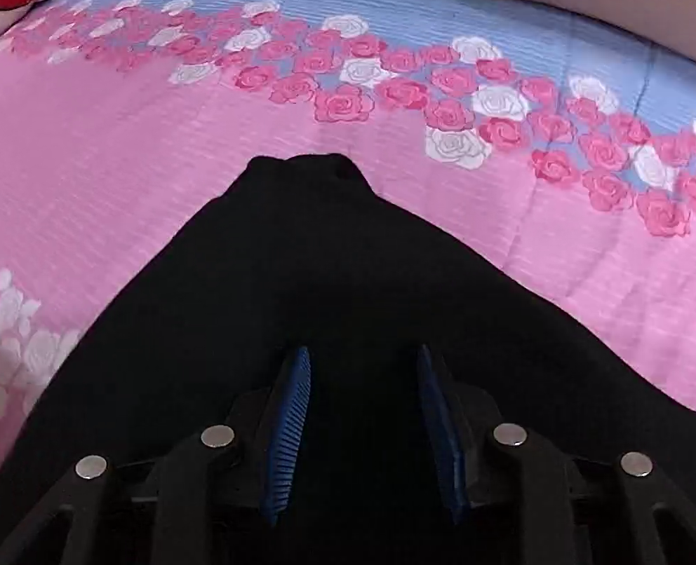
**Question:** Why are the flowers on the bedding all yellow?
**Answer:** They aren't; they're pink, red and white.

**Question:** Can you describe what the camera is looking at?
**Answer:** A black piece of fabric lies on pink bedding decorated with pink and white roses and a blue band. Two dark gripper fingers with blue ridged pads reach in from the bottom of the view, over the fabric.

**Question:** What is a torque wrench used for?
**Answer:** It tightens bolts or nuts to a specific, controlled torque.

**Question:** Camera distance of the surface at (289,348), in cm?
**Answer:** 13.8

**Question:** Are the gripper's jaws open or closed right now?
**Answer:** Open, with a gap between them.

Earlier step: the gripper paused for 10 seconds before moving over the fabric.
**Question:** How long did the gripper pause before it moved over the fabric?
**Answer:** It paused for 10 seconds.

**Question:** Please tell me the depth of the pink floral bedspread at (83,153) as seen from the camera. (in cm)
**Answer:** 22.4

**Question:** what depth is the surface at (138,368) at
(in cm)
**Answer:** 13.3

